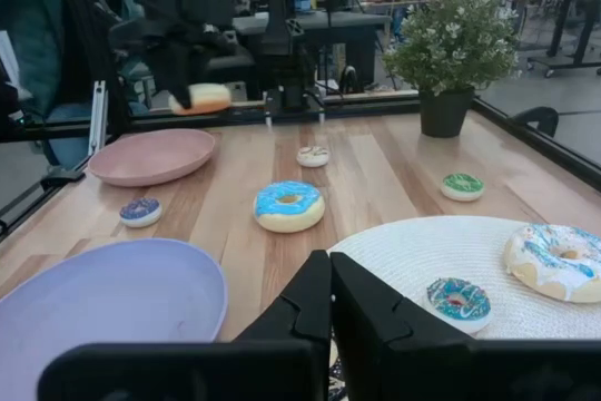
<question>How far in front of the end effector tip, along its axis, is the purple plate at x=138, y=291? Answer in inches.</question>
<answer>Around 7.4 inches forward.</answer>
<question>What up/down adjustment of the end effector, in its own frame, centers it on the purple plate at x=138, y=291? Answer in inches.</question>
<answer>It's 5.3 inches down in the gripper's frame.</answer>
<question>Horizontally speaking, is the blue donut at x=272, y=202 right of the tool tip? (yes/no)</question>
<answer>no</answer>
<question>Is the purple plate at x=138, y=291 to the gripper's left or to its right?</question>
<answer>Easy: left.</answer>
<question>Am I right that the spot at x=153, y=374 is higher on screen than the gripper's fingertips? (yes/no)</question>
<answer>No.</answer>
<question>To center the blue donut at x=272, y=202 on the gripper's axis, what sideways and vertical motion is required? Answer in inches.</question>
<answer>Move 1.4 inches left and 3.4 inches down.</answer>
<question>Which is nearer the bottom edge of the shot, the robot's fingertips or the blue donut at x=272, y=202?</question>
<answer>The robot's fingertips are closer to the bottom edge than the blue donut at x=272, y=202.</answer>
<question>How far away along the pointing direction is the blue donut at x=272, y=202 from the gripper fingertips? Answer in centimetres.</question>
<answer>Estimated 29.2 centimetres.</answer>
